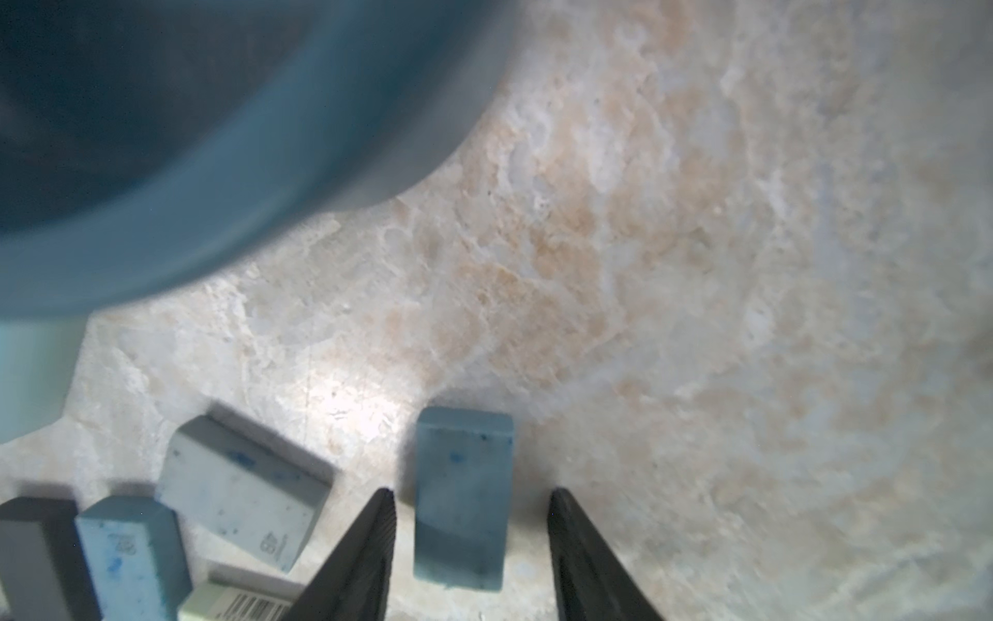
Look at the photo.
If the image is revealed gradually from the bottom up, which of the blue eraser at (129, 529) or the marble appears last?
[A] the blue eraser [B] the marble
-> [B]
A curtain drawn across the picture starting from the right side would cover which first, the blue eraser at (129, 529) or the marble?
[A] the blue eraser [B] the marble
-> [B]
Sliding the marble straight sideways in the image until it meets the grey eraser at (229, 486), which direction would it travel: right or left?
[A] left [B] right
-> [A]
